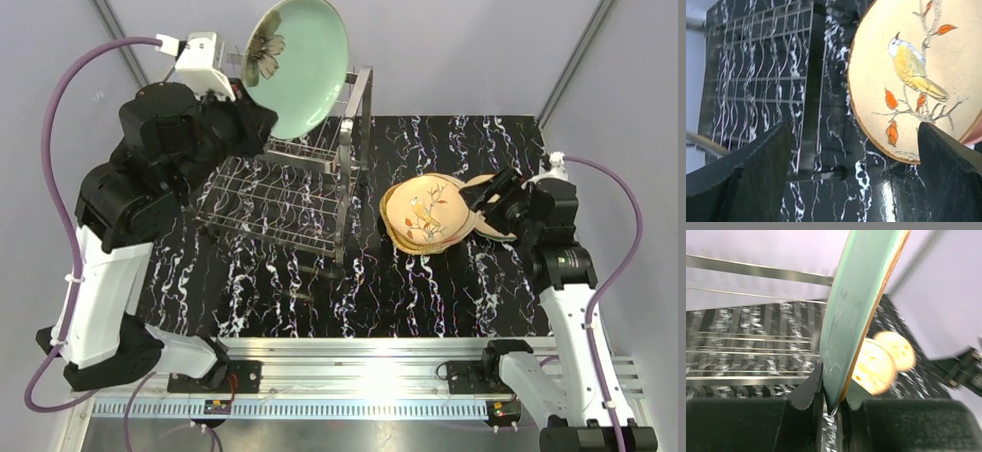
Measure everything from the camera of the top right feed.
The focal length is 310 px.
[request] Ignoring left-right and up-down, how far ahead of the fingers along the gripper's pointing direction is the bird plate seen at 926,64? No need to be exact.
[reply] That'd be 6 inches.
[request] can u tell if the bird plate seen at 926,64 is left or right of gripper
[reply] Right, as far as I can tell.
